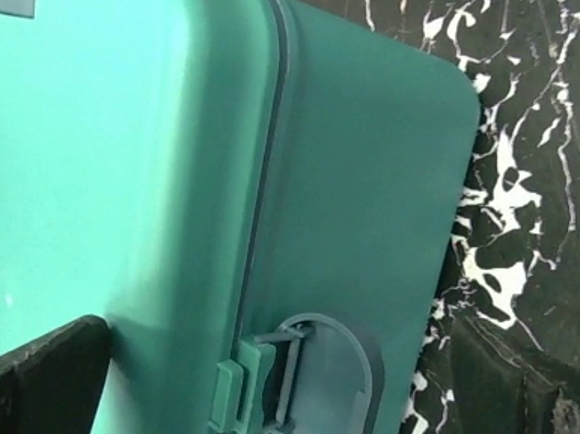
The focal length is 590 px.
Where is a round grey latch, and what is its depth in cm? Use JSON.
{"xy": [326, 409], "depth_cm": 17.0}
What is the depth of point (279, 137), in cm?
15.1
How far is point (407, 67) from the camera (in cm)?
19.7
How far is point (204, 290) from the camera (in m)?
0.15
